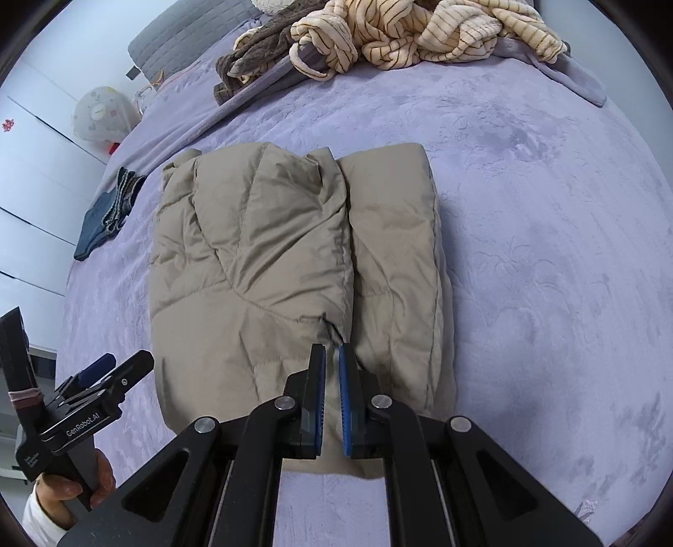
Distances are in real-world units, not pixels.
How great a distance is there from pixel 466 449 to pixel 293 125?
0.461 m

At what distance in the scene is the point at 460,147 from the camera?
249 millimetres

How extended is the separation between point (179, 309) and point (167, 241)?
84 millimetres

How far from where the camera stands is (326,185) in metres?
0.194

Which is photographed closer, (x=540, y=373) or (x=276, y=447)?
(x=276, y=447)

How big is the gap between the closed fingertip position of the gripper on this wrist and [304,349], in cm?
2.1

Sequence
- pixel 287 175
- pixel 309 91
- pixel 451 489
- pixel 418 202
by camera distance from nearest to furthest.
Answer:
1. pixel 451 489
2. pixel 418 202
3. pixel 287 175
4. pixel 309 91

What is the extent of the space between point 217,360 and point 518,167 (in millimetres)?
356

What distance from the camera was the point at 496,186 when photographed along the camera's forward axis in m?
0.223

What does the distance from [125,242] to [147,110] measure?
1.020 metres

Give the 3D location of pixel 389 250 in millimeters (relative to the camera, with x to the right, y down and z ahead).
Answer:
(38, -24, 160)

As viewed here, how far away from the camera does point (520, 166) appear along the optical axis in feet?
0.711

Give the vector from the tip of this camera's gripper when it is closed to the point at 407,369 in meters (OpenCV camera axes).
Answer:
(0.042, 0.009, 0.004)

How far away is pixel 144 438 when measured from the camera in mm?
305

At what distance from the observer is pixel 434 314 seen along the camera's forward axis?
144mm

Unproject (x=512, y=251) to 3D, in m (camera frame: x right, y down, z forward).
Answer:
(0.175, -0.035, 0.202)

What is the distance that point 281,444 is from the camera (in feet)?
0.215

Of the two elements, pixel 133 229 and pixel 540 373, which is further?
pixel 133 229

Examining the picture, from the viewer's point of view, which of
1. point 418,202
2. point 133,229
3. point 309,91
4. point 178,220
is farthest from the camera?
point 133,229

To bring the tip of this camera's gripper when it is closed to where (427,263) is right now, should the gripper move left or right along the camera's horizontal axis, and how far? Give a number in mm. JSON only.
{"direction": "right", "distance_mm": 58}

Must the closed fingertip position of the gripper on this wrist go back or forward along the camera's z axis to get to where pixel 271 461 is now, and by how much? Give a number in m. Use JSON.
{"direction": "back", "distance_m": 0.075}

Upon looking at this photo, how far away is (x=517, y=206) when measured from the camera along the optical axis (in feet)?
0.686

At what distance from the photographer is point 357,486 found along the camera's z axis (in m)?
0.189

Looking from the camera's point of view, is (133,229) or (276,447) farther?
(133,229)

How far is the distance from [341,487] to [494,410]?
15.7cm

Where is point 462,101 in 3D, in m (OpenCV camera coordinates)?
(0.190, -0.266, 0.262)

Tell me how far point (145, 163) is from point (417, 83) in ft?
2.446
